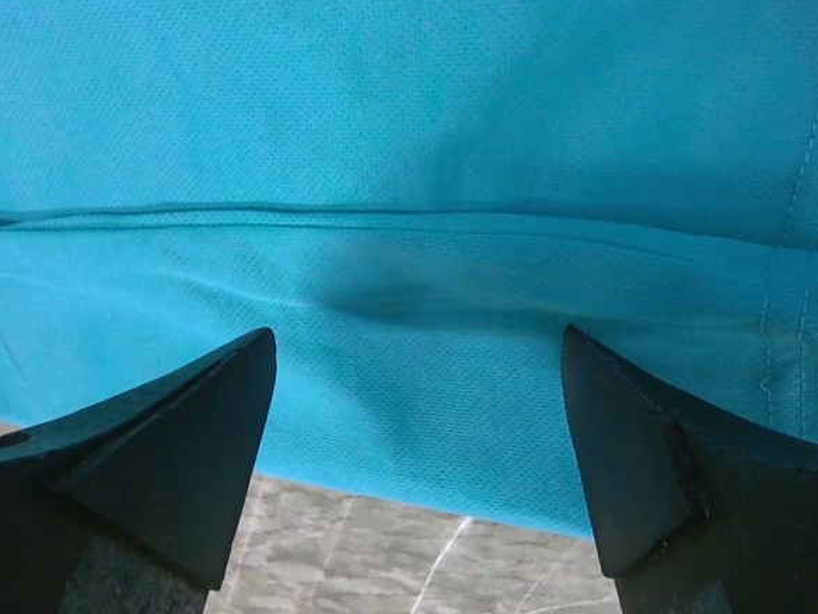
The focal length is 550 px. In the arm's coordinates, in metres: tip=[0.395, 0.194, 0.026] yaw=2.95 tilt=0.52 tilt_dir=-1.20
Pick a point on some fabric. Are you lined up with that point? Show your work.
Fabric: at (416, 157)
Where the gripper would land: (428, 324)
Offset right in the picture ~ -0.002 m
Offset up in the picture ~ 0.048 m
Picture right, in the arm's axes = (cos(yaw), sin(yaw)) = (cos(2.95), sin(2.95)) = (-0.982, 0.190)
Picture up, in the arm's axes = (-sin(yaw), cos(yaw)) = (-0.190, -0.982)
Move = offset right * picture right + offset up * picture up = -0.002 * (-0.982, 0.190) + 0.048 * (-0.190, -0.982) = (-0.007, -0.048) m
New position = tip + move = (0.395, 0.194) + (-0.007, -0.048) = (0.388, 0.146) m
Distance to move = sqrt((-0.007)**2 + (-0.048)**2) = 0.049 m
Lined up (within 0.02 m)? 0.049 >= 0.02, so no
